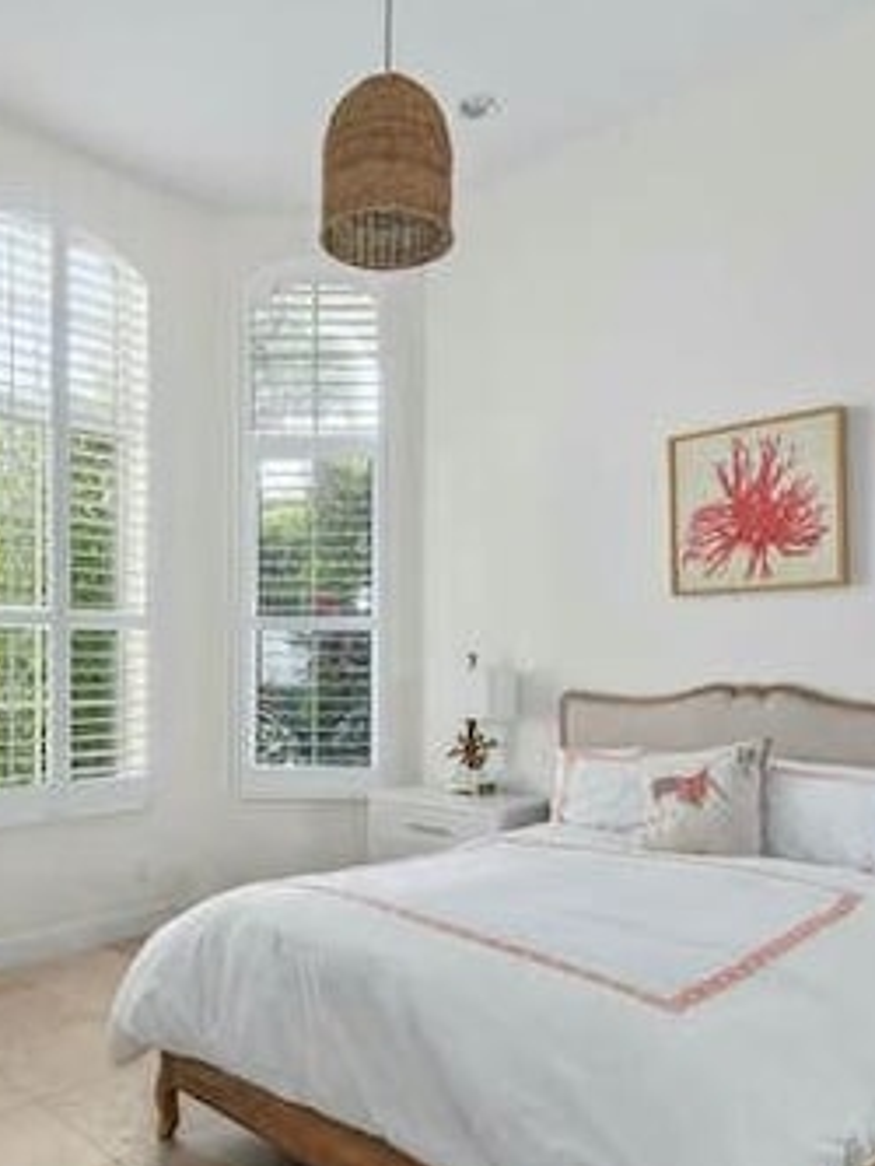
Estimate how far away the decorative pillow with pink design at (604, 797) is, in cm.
339.1
